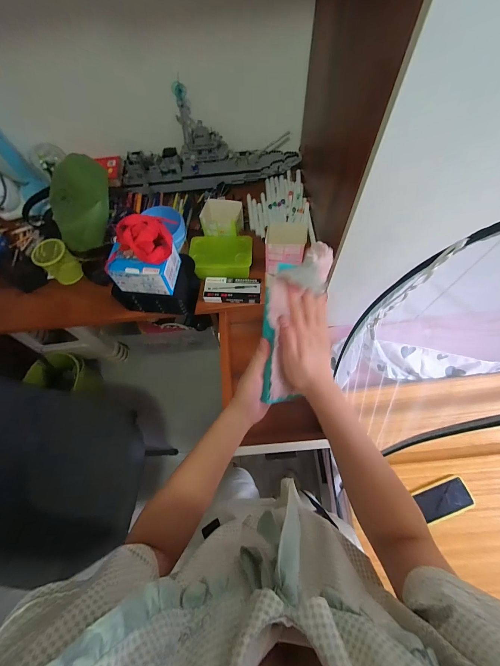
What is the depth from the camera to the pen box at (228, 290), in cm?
74.4
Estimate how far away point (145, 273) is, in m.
0.596
